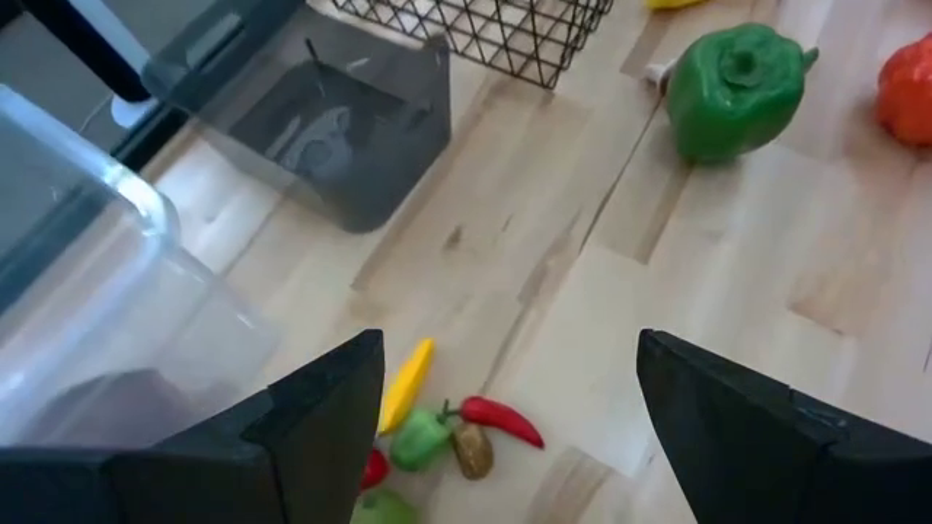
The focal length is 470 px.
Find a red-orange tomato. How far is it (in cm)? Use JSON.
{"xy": [905, 82], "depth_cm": 31.4}
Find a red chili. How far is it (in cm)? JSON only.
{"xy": [484, 412], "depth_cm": 28.0}
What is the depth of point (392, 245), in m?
0.35
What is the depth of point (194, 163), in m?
0.40
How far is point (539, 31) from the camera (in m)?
0.42
